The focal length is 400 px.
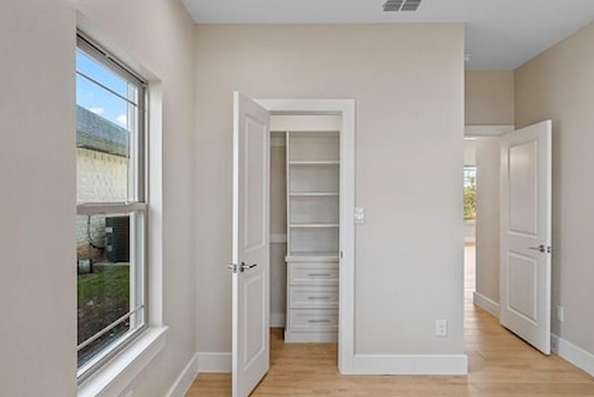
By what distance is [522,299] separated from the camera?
366 cm

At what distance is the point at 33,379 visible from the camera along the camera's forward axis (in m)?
1.24

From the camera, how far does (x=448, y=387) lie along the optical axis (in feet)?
9.09

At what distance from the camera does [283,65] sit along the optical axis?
3081 mm

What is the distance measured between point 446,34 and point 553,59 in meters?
1.19

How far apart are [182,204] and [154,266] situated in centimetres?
57

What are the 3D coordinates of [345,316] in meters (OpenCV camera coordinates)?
(0.37, 0.90, 3.02)

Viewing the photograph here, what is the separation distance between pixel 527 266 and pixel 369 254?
64.8 inches

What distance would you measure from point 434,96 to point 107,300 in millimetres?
2591

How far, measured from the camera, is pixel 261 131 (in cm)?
294

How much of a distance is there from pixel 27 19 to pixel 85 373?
1.34 metres

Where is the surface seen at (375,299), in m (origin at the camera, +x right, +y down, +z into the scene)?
(0.61, 0.78, 3.04)

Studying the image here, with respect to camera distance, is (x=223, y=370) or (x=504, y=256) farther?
(x=504, y=256)

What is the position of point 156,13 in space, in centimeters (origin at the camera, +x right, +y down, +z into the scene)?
(-80, -106, 229)

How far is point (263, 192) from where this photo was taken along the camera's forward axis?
3005 mm

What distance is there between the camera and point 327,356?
10.9ft

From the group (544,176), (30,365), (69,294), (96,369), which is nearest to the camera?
(30,365)

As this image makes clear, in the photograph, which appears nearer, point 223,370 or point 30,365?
point 30,365

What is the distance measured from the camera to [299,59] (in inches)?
121

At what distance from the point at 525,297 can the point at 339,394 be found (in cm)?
209

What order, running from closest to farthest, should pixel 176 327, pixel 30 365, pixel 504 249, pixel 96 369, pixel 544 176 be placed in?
pixel 30 365, pixel 96 369, pixel 176 327, pixel 544 176, pixel 504 249

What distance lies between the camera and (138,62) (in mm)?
2076

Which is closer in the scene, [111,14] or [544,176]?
[111,14]
